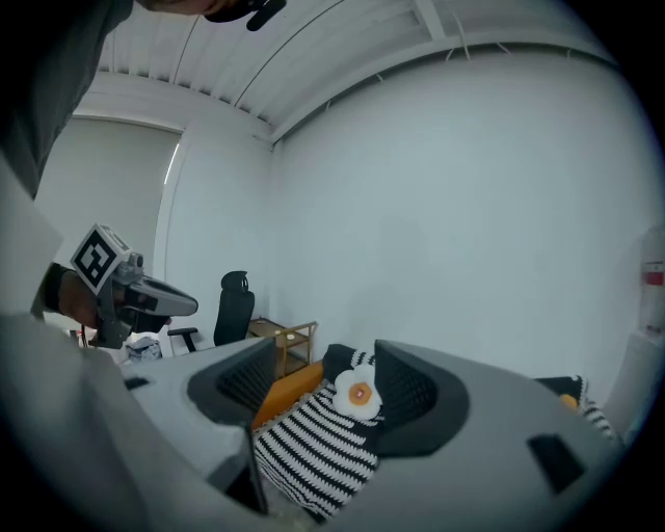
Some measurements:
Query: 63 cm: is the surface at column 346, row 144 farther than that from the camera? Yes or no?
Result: yes
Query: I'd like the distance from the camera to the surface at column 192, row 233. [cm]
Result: about 112.5 cm
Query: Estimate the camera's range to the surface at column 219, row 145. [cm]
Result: about 124.1 cm
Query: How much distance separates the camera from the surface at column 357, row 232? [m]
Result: about 1.009 m
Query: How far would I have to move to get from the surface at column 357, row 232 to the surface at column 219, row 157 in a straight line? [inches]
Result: about 63.0 in
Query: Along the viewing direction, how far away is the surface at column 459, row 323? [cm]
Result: about 60.3 cm
